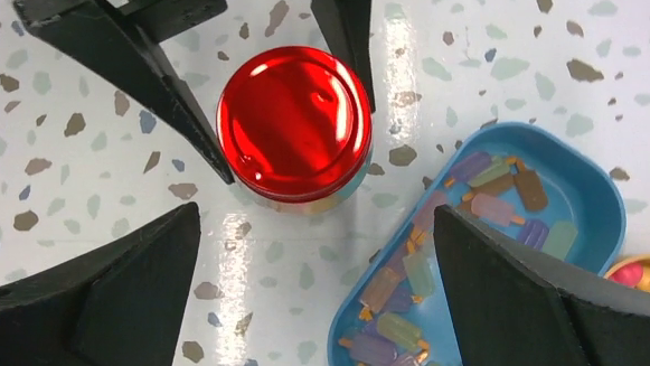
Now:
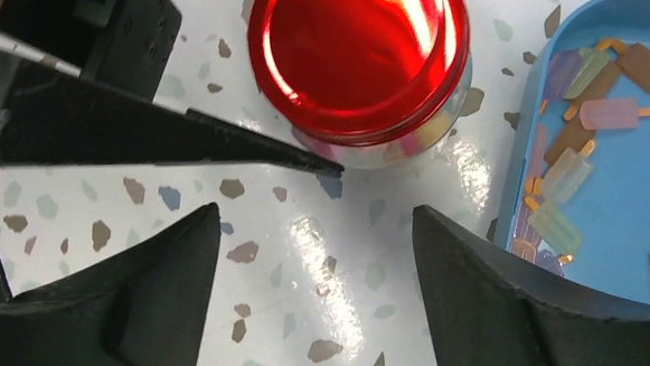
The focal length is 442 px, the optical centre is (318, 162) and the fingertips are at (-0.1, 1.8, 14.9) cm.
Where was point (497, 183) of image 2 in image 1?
[398, 222]
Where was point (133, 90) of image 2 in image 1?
[155, 32]
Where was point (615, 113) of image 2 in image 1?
[497, 211]
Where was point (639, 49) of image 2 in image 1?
[532, 175]
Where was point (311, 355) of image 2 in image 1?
[197, 291]
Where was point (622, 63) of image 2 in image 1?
[517, 178]
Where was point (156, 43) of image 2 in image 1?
[193, 14]
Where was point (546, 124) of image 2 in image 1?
[448, 197]
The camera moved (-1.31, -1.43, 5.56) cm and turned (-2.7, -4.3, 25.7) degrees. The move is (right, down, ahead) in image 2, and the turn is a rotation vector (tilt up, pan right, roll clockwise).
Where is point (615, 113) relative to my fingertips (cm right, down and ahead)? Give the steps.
Match in image 1: (497, 211)
Lens distortion: small
Corrected for the turn = (497, 211) rotated by (2.7, 4.3, -25.7) degrees = (535, 99)
Parallax in x = 535 - 615 = -80 px
Pixels from centre = 535 - 318 = 217 px
Depth = (focal length * move right - pixels from centre * move ahead) / parallax = (442 * (-1.31) - 217 * 5.56) / (-80) = (-579.02 - 1206.52) / (-80) = -1785.54 / (-80) = 22.3 cm
Right of the camera: about 15.2 cm
Down from the camera: about -2.5 cm
Offset = (right, down, depth) - fingertips = (15.2, -2.5, 22.3) - (-0.1, 1.8, 14.9) = (15.3, -4.3, 7.4) cm
Would closing now pinch that exact spot? no
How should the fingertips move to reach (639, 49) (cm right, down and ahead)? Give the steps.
Match in image 1: (532, 175)
Lens distortion: small
Corrected for the turn = (532, 175) rotated by (2.7, 4.3, -25.7) degrees = (553, 49)
Parallax in x = 553 - 639 = -86 px
Pixels from centre = 553 - 318 = 235 px
Depth = (focal length * move right - pixels from centre * move ahead) / parallax = (442 * (-1.31) - 235 * 5.56) / (-86) = (-579.02 - 1306.6) / (-86) = -1885.62 / (-86) = 21.9 cm
Right of the camera: about 16.1 cm
Down from the camera: about -5.7 cm
Offset = (right, down, depth) - fingertips = (16.1, -5.7, 21.9) - (-0.1, 1.8, 14.9) = (16.2, -7.5, 7.0) cm
Would closing now pinch that exact spot? no
